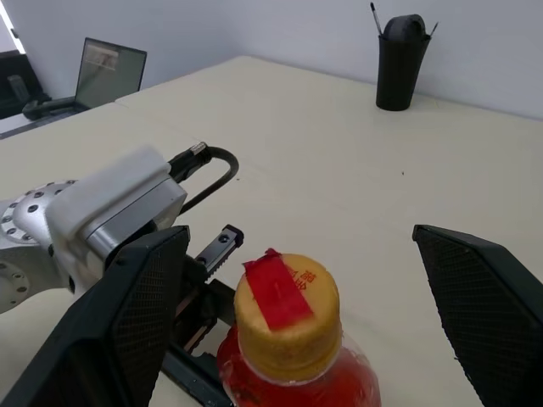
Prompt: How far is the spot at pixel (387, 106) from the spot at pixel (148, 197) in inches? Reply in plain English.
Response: The distance is about 22.1 in.

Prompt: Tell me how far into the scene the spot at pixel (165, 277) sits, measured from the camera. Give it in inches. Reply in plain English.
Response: I'd estimate 3.3 in.

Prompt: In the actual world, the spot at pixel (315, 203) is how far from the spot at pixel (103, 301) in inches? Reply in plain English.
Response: About 14.5 in.

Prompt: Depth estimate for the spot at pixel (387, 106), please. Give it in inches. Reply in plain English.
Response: 23.7 in or so.

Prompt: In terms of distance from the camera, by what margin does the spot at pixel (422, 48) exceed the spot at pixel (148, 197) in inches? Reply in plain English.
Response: Depth difference is 15.7 in.

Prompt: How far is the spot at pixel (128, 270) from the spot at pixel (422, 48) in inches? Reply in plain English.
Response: Close to 23.9 in.

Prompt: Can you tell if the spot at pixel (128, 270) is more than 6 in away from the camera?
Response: nope

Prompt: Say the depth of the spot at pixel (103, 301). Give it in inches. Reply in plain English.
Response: About 2.5 in from the camera.

